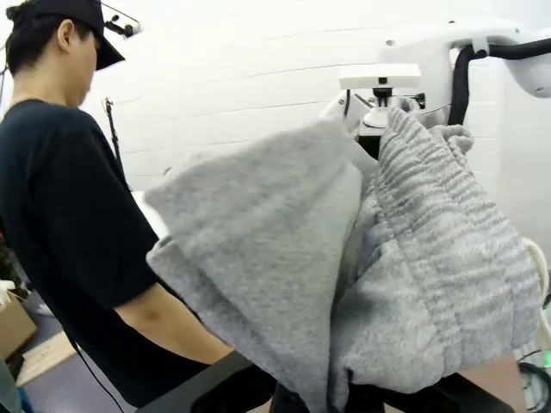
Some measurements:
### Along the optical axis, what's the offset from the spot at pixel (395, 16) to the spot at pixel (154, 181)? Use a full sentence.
Relative to the camera, the spot at pixel (154, 181) is deeper than the spot at pixel (395, 16) by 0.78 meters.

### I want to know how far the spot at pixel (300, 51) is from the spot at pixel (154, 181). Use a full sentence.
The Euclidean distance from the spot at pixel (300, 51) to the spot at pixel (154, 181) measures 1.31 meters.

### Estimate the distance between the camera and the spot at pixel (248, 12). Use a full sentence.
The spot at pixel (248, 12) has a depth from the camera of 1.47 meters.

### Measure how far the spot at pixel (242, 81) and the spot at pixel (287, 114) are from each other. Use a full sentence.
The distance from the spot at pixel (242, 81) to the spot at pixel (287, 114) is 0.33 meters.

